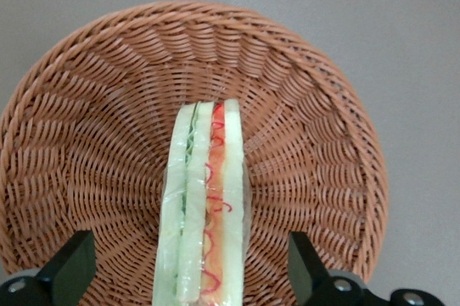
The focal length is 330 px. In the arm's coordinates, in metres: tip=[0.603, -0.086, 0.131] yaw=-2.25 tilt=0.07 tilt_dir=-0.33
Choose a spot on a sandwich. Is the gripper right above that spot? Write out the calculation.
Sandwich: pixel (204, 211)
Spot straight below the gripper: (199, 214)
Offset right in the picture ≈ 0.003 m
Offset up in the picture ≈ 0.001 m
Picture right, in the arm's axes = (cos(yaw), sin(yaw)) = (cos(-2.25), sin(-2.25)) = (-0.628, -0.778)
Picture up, in the arm's axes = (-sin(yaw), cos(yaw)) = (0.778, -0.628)
Move = offset right × picture right + offset up × picture up = 0.003 × (-0.628, -0.778) + 0.001 × (0.778, -0.628) = (-0.001, -0.003) m
Goal = tip + move = (0.603, -0.086) + (-0.001, -0.003) = (0.602, -0.089) m
Distance to move = √((-0.001)² + (-0.003)²) = 0.003 m
Lined up (within 0.02 m)? 0.003 < 0.02, so yes
